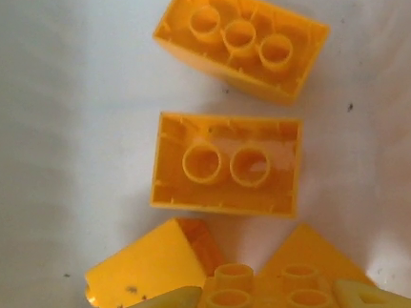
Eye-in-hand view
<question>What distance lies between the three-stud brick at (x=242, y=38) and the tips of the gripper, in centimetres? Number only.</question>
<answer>10.2</answer>
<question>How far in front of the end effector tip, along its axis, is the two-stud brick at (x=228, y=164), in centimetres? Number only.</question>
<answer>4.4</answer>
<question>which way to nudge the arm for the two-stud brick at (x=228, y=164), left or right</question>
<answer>left</answer>
